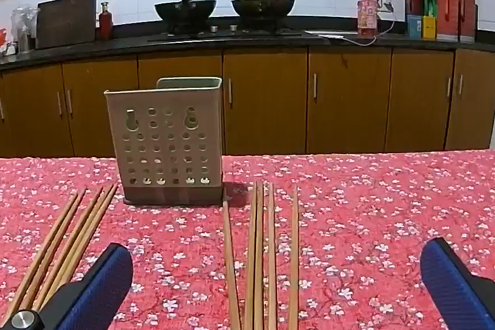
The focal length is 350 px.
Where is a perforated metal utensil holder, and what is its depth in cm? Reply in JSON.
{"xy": [166, 130], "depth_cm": 38.2}
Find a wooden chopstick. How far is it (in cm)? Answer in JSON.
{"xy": [226, 219], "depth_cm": 37.7}
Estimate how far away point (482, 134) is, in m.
1.83
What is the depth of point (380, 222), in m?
0.38
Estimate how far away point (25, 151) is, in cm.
145.8
